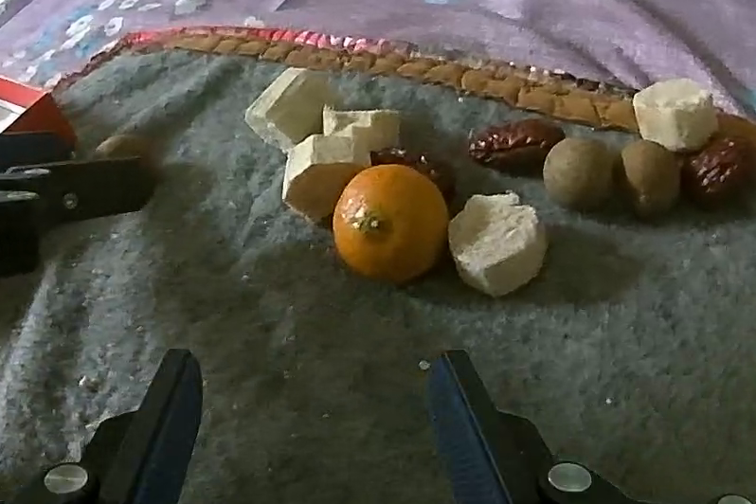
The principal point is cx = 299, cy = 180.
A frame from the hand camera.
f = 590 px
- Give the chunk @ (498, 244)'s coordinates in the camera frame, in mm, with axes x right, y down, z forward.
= (52, 7, 152)
